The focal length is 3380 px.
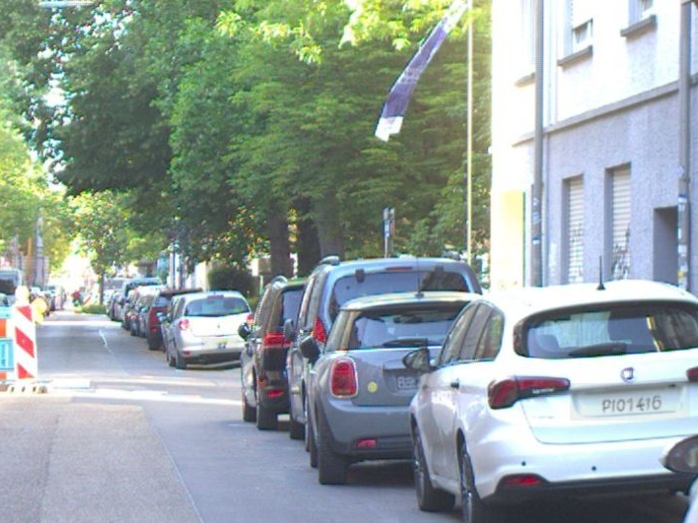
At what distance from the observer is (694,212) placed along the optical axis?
111 ft

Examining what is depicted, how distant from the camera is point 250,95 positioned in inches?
3149

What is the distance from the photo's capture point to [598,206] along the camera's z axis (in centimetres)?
4037

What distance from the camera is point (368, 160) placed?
73224mm

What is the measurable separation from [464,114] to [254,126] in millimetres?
8577

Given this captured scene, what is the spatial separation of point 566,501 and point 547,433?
0.93 metres

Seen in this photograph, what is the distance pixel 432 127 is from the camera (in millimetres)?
73015

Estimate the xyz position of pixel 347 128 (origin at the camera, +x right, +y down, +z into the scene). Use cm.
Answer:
(-3, -284, 7262)

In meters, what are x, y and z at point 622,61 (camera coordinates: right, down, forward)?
(3.05, -2.22, 38.08)

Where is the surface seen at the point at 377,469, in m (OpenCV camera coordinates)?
(0.21, 1.59, 25.94)

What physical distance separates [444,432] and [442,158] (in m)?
48.9

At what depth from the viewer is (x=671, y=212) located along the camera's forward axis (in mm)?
34572

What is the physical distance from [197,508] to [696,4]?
39.4 ft

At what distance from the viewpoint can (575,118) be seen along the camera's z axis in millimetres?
41609

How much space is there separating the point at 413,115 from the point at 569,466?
44466 mm

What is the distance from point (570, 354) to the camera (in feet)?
64.4

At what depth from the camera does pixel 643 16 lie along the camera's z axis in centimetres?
3669
